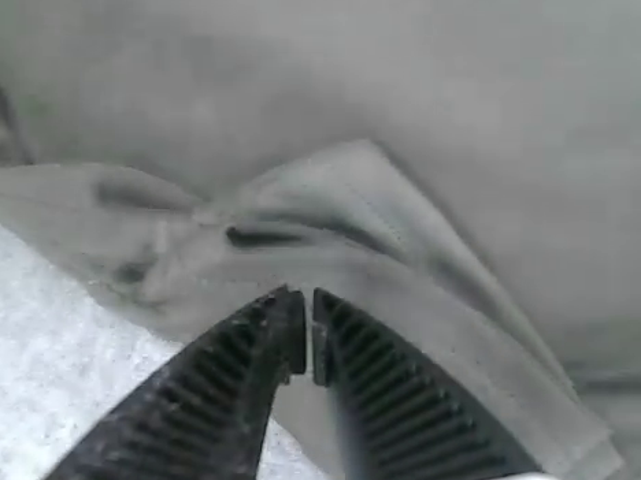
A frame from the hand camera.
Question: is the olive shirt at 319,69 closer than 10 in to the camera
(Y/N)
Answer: Y

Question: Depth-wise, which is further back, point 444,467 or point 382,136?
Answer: point 382,136

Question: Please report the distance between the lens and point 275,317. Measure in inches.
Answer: around 4.9 in

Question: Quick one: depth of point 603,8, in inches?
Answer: around 5.4 in

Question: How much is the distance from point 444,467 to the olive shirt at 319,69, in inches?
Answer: around 3.7 in

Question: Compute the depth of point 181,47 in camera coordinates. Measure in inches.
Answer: around 5.6 in

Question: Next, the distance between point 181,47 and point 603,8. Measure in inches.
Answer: around 3.8 in

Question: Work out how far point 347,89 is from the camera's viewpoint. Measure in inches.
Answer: around 5.7 in

